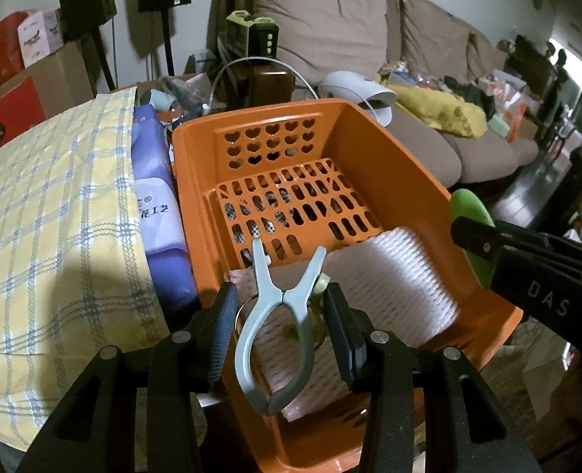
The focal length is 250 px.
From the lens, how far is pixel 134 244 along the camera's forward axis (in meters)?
0.128

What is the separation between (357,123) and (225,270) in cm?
23.8

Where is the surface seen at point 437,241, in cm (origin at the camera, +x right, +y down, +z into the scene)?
(14.9, 0.6, 22.5)

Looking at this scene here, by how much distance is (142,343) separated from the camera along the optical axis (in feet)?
0.322

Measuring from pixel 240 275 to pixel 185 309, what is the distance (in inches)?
2.85

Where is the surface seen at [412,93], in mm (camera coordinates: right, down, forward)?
(398, -454, 648)

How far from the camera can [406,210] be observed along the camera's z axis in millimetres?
255

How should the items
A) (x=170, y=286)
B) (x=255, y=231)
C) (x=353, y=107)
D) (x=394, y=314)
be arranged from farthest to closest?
(x=353, y=107) > (x=255, y=231) > (x=394, y=314) > (x=170, y=286)

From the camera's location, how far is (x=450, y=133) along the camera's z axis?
67.3cm

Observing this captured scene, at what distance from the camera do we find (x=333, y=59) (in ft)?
2.106

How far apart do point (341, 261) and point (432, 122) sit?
2.367ft

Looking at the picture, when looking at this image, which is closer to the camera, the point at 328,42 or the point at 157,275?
the point at 157,275

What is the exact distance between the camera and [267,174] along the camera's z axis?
0.315 m

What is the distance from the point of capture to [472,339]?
0.157m

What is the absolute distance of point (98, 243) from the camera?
4.40 inches

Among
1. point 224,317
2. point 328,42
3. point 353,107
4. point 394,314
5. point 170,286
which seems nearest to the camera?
point 224,317

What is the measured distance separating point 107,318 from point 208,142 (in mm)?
233

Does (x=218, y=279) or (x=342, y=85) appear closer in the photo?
(x=218, y=279)

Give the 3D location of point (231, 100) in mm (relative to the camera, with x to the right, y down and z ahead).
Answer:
(-110, -255, 416)

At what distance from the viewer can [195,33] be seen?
70.7 cm

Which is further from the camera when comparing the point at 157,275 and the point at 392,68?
the point at 392,68

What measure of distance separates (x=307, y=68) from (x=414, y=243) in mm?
639

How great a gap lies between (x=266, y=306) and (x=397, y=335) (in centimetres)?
13.8
